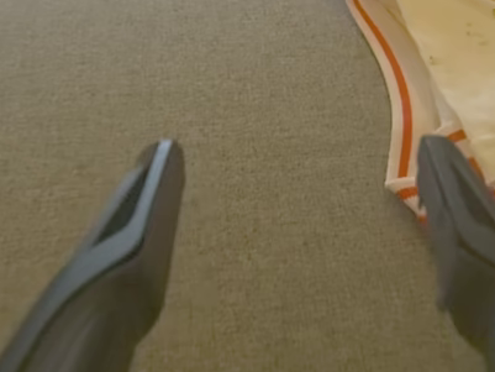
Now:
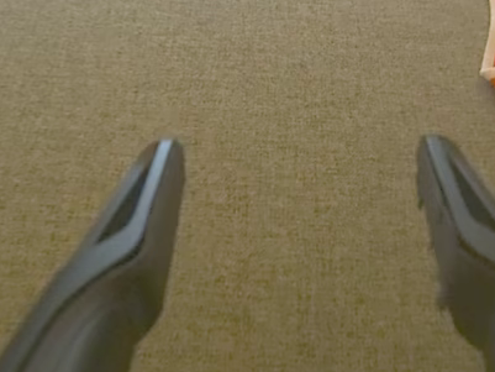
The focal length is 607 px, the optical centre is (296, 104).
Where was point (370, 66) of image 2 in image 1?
[269, 192]
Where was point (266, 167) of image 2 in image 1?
[157, 335]
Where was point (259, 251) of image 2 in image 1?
out of view
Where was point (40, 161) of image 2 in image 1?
out of view
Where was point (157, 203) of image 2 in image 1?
on the gripper
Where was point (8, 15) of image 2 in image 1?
out of view
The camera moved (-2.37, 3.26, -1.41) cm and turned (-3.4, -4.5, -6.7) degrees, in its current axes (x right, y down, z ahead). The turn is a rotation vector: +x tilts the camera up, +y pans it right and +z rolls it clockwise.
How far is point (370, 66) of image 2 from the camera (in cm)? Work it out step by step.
Match in image 1: (269, 192)
Lens distortion: small
With the camera's turn undone = (269, 192) rotated by (3.4, 4.5, 6.7) degrees = (309, 155)
Parallax in y = 155 − 66 = 89 px
Pixels from centre = 155 − 104 = 51 px
Depth = (focal length × move down − pixels from centre × move ahead) ÷ parallax = (607 × 3.26 − 51 × (-1.41)) ÷ 89 = (1978.82 − (-71.91)) ÷ 89 = 2050.73 ÷ 89 = 23.0 cm
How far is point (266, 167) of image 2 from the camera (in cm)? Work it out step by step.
Match in image 1: (157, 335)
Lens distortion: small
With the camera's turn undone = (157, 335) rotated by (3.4, 4.5, 6.7) degrees = (186, 277)
Parallax in y = 277 − 167 = 110 px
Pixels from centre = 277 − 104 = 173 px
Depth = (focal length × move down − pixels from centre × move ahead) ÷ parallax = (607 × 3.26 − 173 × (-1.41)) ÷ 110 = (1978.82 − (-243.93)) ÷ 110 = 2222.75 ÷ 110 = 20.2 cm
